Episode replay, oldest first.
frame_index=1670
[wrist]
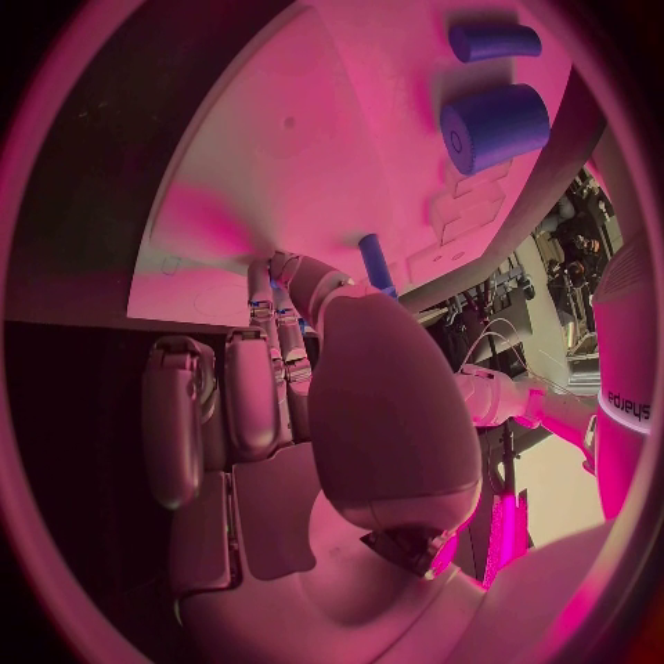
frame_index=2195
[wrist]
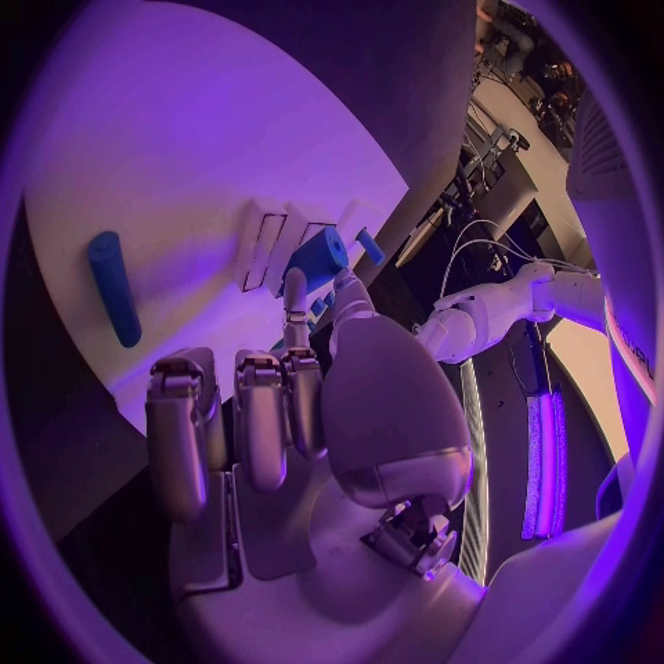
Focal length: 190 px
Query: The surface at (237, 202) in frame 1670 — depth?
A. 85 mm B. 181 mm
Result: A. 85 mm
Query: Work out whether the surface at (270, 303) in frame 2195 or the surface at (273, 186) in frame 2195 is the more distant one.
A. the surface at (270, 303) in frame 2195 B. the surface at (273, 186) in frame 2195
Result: A. the surface at (270, 303) in frame 2195
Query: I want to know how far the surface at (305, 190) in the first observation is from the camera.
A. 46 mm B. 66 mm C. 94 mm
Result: C. 94 mm
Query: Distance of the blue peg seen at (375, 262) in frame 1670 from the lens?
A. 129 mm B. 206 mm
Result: A. 129 mm
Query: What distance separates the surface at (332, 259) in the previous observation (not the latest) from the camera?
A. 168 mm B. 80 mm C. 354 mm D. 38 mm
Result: A. 168 mm
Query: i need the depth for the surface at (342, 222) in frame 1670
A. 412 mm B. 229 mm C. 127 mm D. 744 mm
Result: C. 127 mm
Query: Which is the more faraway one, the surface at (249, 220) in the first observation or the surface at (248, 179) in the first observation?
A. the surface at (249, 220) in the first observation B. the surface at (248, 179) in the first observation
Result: A. the surface at (249, 220) in the first observation
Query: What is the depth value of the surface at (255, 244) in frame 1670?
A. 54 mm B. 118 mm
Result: B. 118 mm
